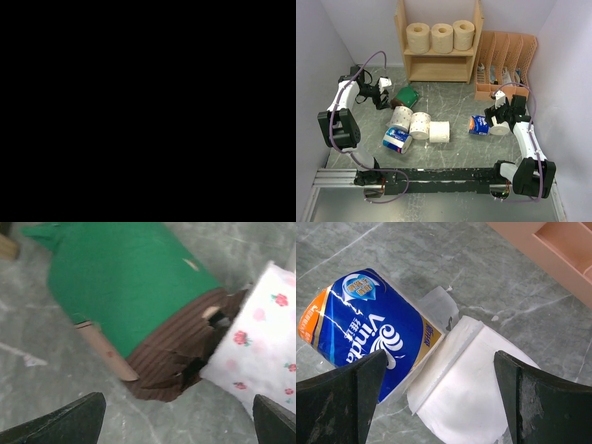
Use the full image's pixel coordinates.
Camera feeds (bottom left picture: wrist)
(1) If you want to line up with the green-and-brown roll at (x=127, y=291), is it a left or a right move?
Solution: Left
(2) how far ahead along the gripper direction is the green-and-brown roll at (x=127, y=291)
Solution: 7.9 centimetres
